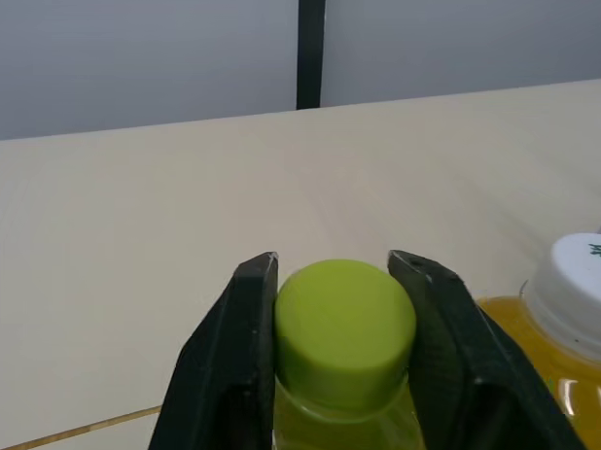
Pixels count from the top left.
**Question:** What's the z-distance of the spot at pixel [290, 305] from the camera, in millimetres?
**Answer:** 77mm

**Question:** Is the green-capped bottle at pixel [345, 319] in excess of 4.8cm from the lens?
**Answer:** Yes

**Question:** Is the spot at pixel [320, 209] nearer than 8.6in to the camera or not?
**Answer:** No

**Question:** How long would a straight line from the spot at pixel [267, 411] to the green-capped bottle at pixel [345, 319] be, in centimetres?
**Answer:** 2cm

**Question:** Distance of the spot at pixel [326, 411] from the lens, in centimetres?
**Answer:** 7cm

